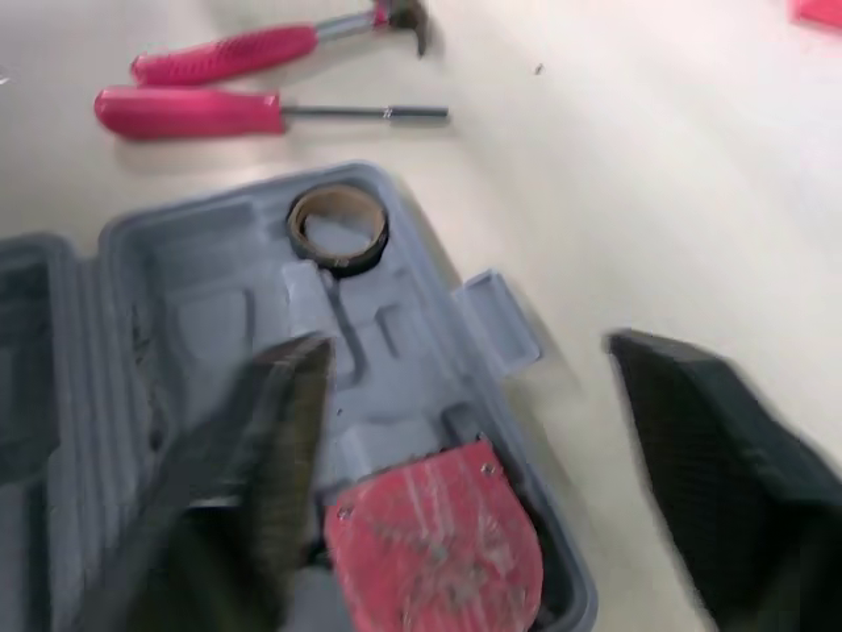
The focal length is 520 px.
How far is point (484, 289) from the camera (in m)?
0.21
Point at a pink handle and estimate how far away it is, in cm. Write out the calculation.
Pixel: (261, 49)
Endpoints: (134, 77), (318, 38)
Apparent size = sqrt((318 - 134)**2 + (77 - 38)**2) = 188 px
Physical size ~ 9.6 cm
Distance from the camera = focal length * physical size / apparent size = 520 * 9.6 / 188 = 26.6 cm
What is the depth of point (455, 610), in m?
0.14
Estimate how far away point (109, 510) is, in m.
0.15
